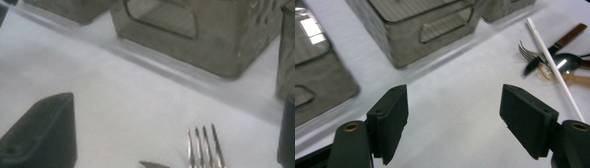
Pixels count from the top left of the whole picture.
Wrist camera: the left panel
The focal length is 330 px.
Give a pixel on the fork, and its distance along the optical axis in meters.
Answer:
[205, 156], 0.222 meters

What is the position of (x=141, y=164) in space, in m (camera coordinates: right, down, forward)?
(-0.004, 0.055, 0.223)

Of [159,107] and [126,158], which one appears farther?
[159,107]

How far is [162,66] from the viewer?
30.6 centimetres

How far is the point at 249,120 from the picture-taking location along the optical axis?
0.786 feet

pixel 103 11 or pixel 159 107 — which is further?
pixel 103 11

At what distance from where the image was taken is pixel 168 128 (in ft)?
0.811

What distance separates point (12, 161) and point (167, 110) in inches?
8.00

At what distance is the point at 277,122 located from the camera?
9.22 inches

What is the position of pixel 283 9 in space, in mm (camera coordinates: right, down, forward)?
(86, -46, 205)

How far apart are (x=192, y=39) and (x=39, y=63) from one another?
0.553 ft

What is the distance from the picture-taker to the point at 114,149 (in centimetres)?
24.1

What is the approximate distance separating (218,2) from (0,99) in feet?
0.713

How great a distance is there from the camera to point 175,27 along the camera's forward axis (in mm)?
308

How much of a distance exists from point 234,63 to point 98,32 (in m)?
0.172

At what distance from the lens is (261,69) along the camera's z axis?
280 mm

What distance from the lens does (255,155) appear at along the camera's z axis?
216mm

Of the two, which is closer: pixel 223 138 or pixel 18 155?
pixel 18 155
